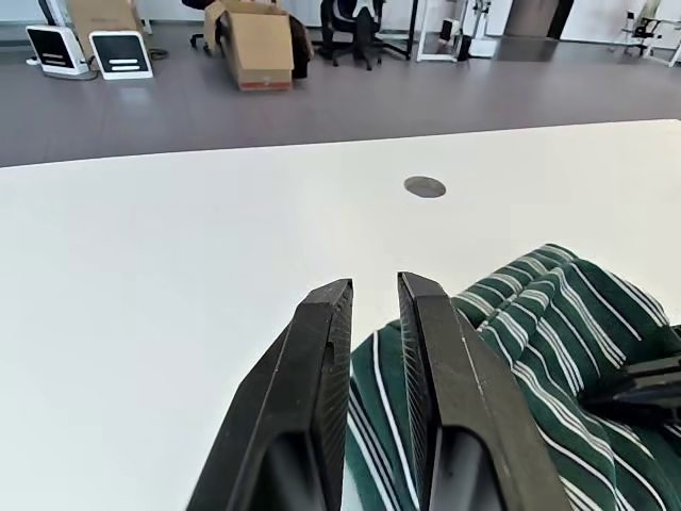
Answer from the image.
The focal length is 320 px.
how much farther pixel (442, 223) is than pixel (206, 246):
0.066 m.
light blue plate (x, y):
Not in view.
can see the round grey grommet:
True.
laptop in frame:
False.
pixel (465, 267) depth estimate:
0.310 m.
